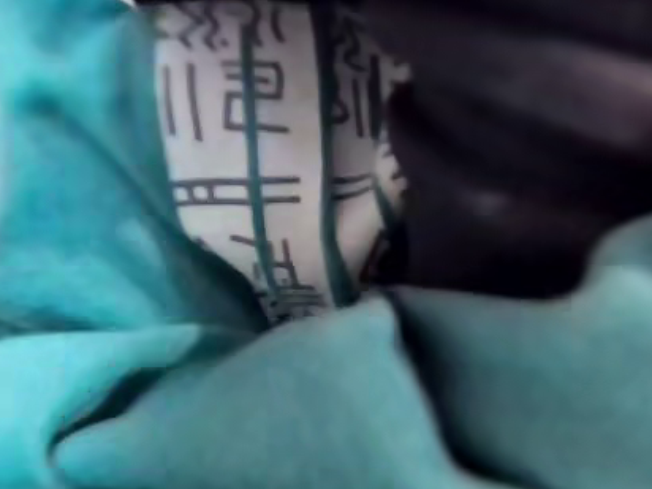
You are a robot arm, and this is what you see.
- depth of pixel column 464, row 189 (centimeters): 6
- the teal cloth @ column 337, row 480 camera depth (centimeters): 6
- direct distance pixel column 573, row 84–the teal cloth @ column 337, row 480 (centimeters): 5
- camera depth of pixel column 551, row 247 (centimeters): 6
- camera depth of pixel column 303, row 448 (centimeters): 6
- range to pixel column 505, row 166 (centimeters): 6
